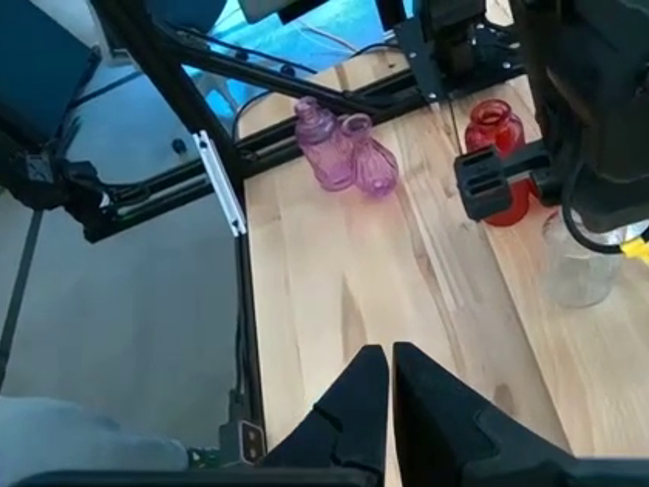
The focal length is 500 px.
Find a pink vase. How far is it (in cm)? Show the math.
Position in the image: (376, 163)
Opposite edges: (361, 114), (381, 195)
Apparent size = √((381 - 361)² + (195 - 114)²) = 83 px
Physical size ≈ 10.6 cm
Distance from the camera = focal length · physical size / apparent size = 500 · 10.6 / 83 = 63.9 cm
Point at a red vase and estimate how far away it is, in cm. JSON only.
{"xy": [495, 130], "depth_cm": 43.5}
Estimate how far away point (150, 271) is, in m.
2.014
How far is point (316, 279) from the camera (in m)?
0.634
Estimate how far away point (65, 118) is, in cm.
293.5
